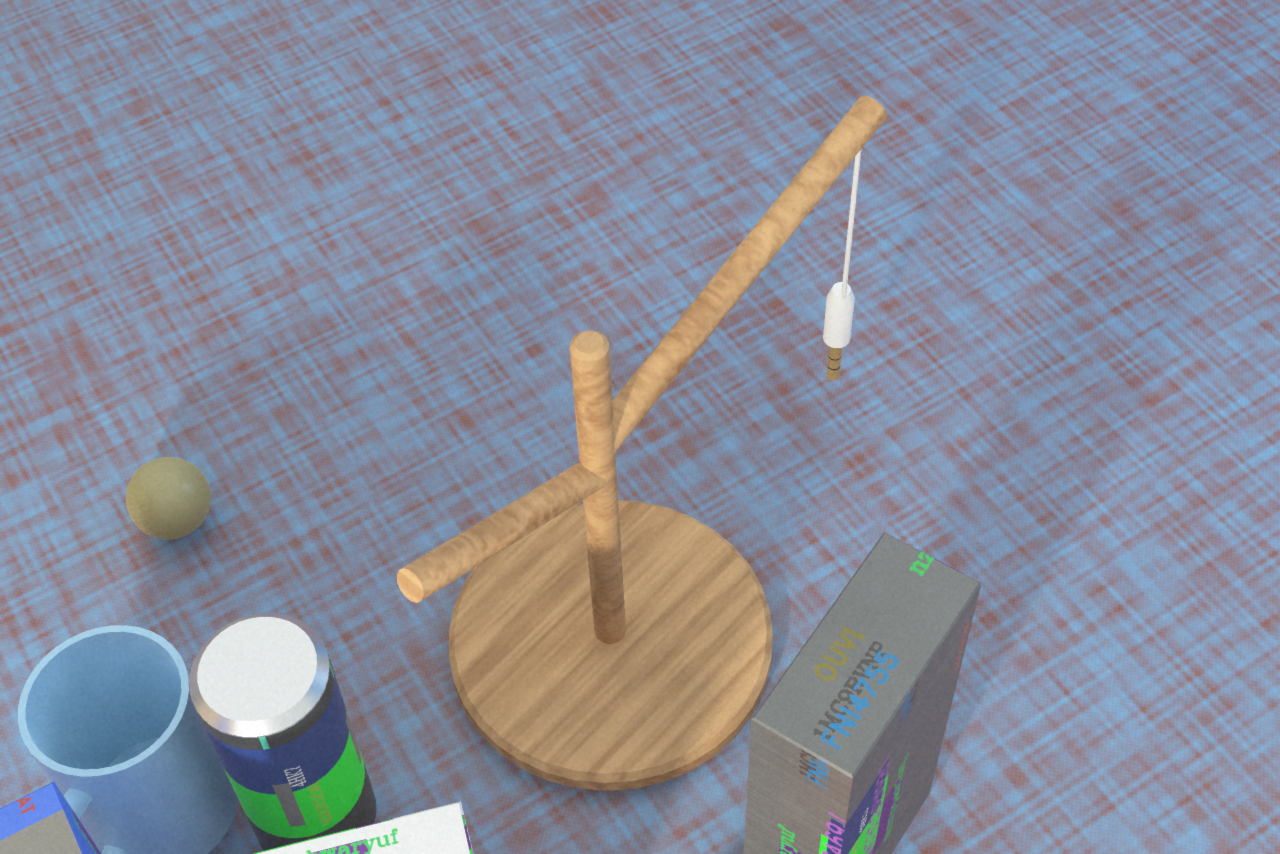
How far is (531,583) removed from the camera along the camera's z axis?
82.9cm

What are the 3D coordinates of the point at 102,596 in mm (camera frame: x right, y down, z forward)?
(-257, 81, 847)

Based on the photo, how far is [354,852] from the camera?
1.968ft

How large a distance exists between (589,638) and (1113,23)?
532 mm

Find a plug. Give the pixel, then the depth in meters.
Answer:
[837,327], 0.831 meters

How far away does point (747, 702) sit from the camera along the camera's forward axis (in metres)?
0.790

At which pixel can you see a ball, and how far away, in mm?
[168, 498], 837 mm

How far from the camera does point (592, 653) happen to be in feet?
2.644

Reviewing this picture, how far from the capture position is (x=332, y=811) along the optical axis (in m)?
0.722

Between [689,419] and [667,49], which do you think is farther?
[667,49]

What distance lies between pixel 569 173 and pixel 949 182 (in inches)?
8.47

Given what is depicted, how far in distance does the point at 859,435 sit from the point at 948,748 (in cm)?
17.6

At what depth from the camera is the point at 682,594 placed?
32.42 inches

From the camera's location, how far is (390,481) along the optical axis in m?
0.883

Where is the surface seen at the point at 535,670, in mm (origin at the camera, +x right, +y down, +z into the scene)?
(-47, 110, 801)

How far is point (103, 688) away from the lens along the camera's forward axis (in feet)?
2.468

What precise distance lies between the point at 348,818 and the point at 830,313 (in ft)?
1.031

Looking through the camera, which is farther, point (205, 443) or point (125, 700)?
point (205, 443)

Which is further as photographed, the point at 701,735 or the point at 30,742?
the point at 701,735
